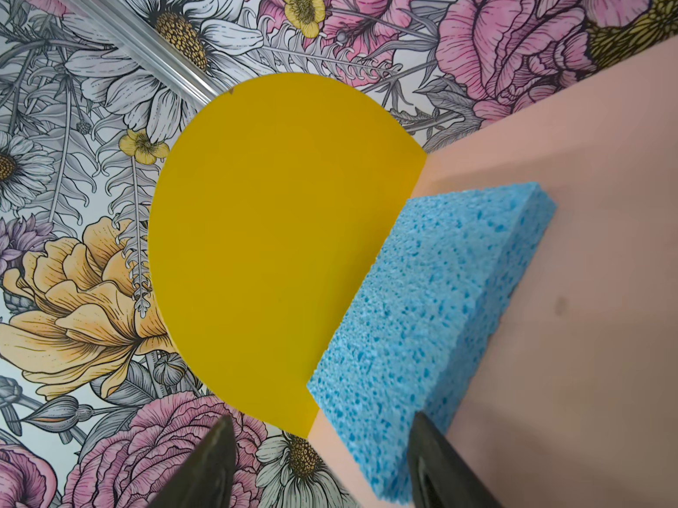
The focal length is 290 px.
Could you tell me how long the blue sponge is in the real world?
11.7 cm
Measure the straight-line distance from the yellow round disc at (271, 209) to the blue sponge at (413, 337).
9.7 cm
